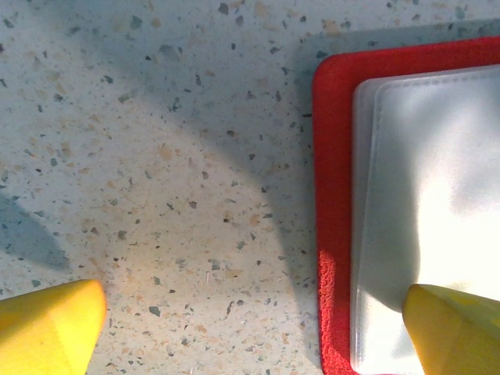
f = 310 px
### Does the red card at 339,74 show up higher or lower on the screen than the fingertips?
higher

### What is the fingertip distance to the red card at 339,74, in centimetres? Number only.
6.8

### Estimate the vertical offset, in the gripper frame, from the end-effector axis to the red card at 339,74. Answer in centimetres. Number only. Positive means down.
-6.4

